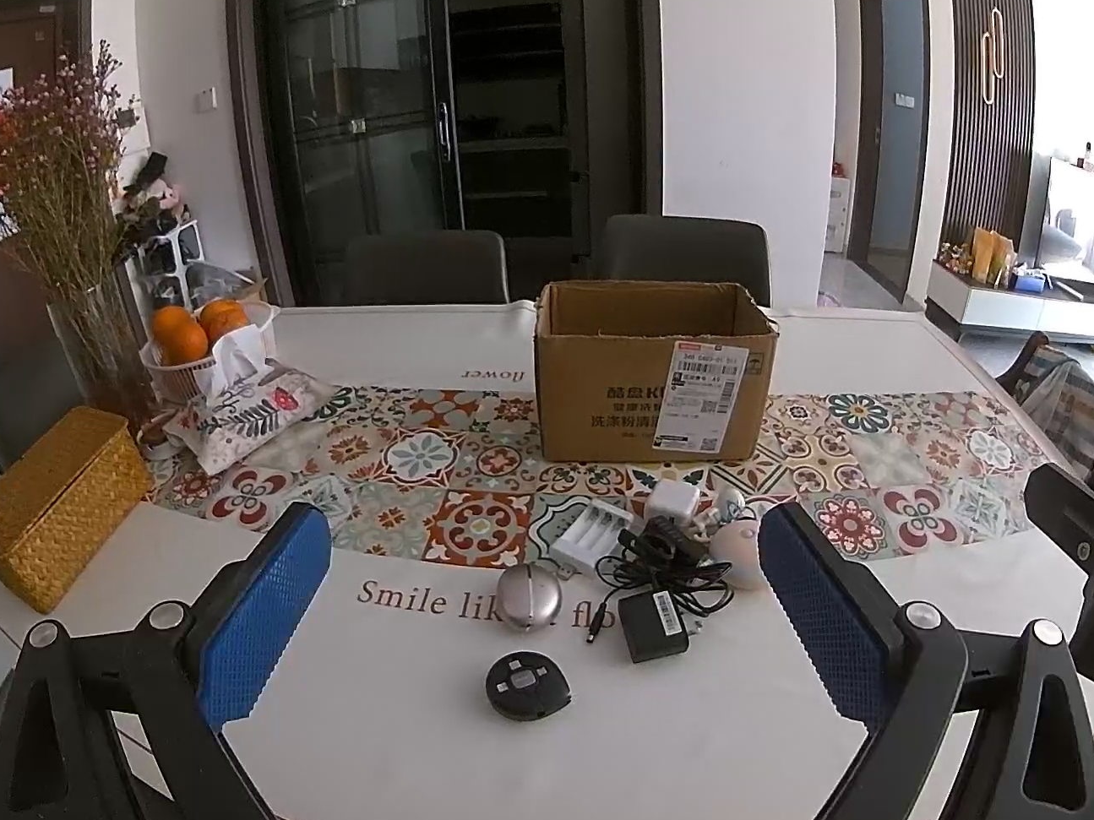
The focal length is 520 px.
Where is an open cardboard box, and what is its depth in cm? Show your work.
Location: (652, 369)
Opposite edges: (535, 370), (772, 374)
Size in pixels = sqrt((772 - 535)**2 + (374 - 370)**2) = 237 px
Physical size ~ 23.1 cm
Distance from the camera = focal length * physical size / size in pixels = 520 * 23.1 / 237 = 50.7 cm
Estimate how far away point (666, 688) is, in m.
0.320
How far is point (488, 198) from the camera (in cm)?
294.7
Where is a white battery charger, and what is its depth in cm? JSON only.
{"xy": [590, 534], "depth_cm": 45.6}
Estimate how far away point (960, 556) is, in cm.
36.8
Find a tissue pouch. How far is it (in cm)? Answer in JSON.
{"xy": [247, 407], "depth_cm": 57.7}
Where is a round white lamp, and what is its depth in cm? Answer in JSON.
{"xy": [738, 552], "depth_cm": 39.3}
